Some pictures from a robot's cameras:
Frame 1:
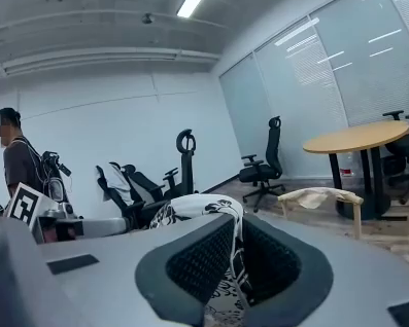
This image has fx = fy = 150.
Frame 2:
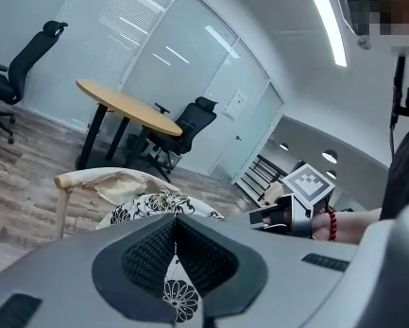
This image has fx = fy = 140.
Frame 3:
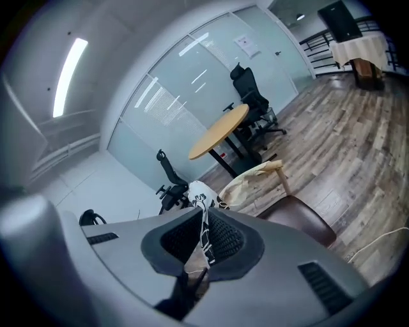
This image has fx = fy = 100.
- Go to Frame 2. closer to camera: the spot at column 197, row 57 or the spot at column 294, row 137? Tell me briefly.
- Pretty sure it's the spot at column 197, row 57.
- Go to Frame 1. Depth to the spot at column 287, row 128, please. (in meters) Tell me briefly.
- Looks like 2.22 meters.
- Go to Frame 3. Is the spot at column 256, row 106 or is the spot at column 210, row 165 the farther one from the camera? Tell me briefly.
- Looks like the spot at column 210, row 165.
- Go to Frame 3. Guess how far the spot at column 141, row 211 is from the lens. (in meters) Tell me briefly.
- Maybe 2.09 meters.
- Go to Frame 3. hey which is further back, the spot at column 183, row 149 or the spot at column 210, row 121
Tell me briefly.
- The spot at column 183, row 149 is further away.
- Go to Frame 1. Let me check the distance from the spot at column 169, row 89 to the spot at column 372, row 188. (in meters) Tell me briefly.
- 3.65 meters or so.
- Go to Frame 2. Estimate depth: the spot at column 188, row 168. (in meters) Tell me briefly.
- The camera is 2.65 meters from the spot at column 188, row 168.
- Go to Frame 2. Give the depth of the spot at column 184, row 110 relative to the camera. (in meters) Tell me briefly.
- 1.94 meters or so.
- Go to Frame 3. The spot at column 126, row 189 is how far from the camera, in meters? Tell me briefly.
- Approximately 2.08 meters.
